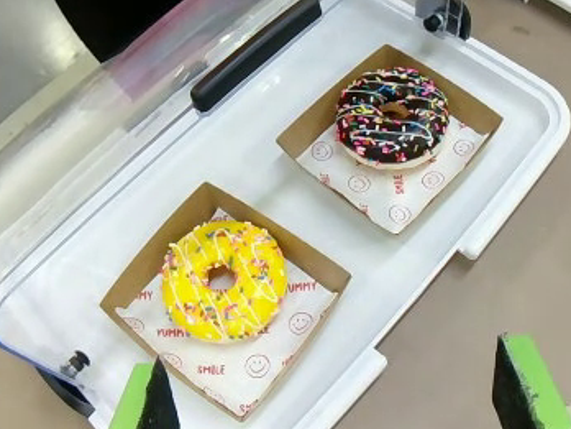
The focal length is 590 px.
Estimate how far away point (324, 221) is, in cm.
47.3
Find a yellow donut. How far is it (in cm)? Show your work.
Pixel: (223, 245)
Edge pixels: (163, 281), (286, 281)
Size in pixels = 286 − 163 = 123 px
Physical size ≈ 9.1 cm
Depth = focal length × physical size / size in pixels = 590 × 9.1 / 123 = 43.7 cm
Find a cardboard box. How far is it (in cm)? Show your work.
Pixel: (281, 342)
Edge pixels: (149, 239), (300, 352)
Size in pixels = √((300 − 149)² + (352 − 239)²) = 189 px
Physical size ≈ 14.3 cm
Depth = focal length × physical size / size in pixels = 590 × 14.3 / 189 = 44.6 cm
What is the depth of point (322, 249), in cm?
46.1
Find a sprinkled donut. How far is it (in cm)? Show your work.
Pixel: (391, 120)
Edge pixels: (337, 117), (448, 117)
Size in pixels = 448 − 337 = 111 px
Physical size ≈ 9.1 cm
Depth = focal length × physical size / size in pixels = 590 × 9.1 / 111 = 48.4 cm
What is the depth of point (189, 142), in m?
0.520
